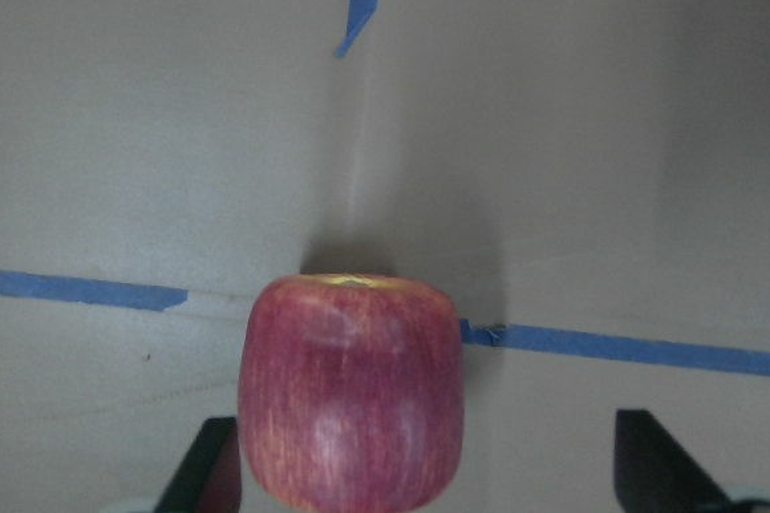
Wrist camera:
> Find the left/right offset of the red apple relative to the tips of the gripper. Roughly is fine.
2 cm left
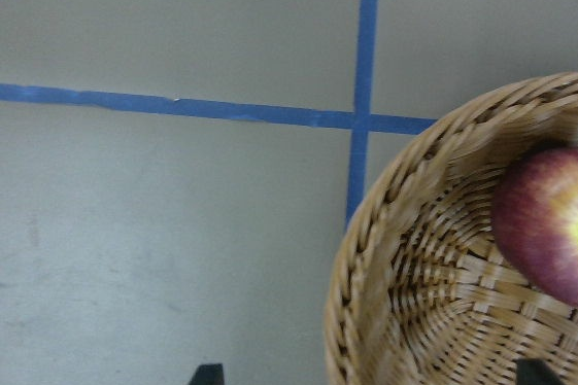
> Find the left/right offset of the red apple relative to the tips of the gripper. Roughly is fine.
9 cm right
